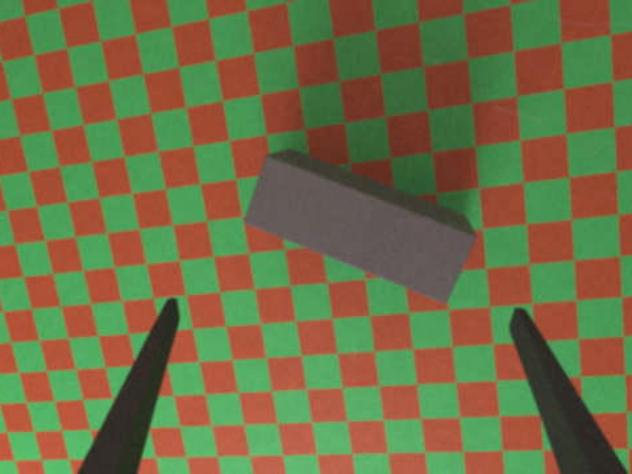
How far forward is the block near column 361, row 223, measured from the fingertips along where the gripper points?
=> Roughly 11.6 centimeters ahead of the tips.
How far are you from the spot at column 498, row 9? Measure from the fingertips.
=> 22.8 centimeters away.
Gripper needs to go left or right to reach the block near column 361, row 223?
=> Pretty sure it's right.
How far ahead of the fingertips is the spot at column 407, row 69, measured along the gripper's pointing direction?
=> 20.1 centimeters ahead.
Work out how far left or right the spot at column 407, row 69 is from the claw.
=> About 4.3 centimeters to the right.
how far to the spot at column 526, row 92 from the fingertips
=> About 21.5 centimeters.
